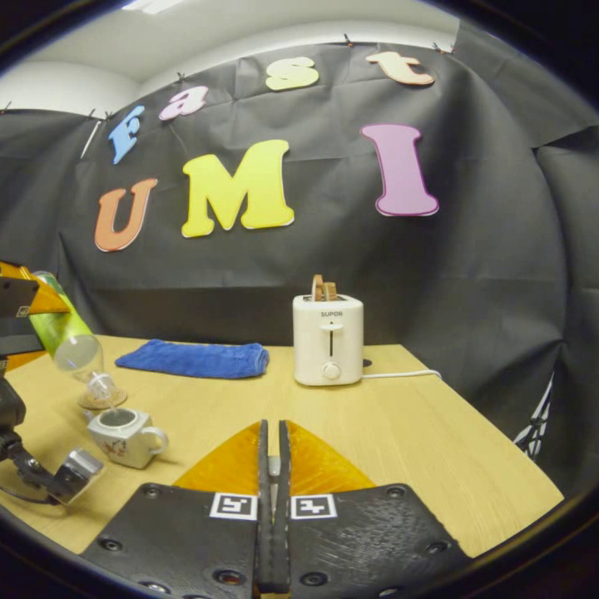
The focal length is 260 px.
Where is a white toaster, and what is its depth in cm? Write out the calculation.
Pixel: (329, 321)
Endpoints: (294, 339), (362, 339)
Apparent size = 362 − 294 = 68 px
Real size ≈ 11.7 cm
Depth = focal length × real size ÷ apparent size = 260 × 11.7 ÷ 68 = 44.7 cm
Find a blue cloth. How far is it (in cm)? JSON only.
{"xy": [173, 358], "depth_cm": 56.1}
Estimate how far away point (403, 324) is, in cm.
61.6
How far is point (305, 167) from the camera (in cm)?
60.9
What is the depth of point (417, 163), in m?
0.48
